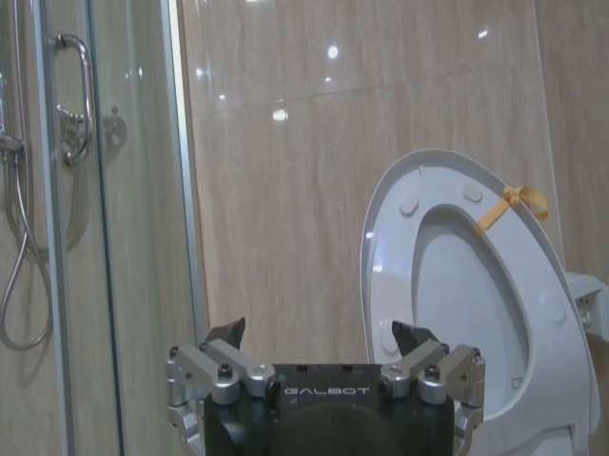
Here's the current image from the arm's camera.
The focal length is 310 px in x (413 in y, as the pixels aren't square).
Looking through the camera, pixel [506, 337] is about 58cm away.
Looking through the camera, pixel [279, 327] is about 84cm away.
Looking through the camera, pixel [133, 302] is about 56cm away.
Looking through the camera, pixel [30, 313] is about 81cm away.
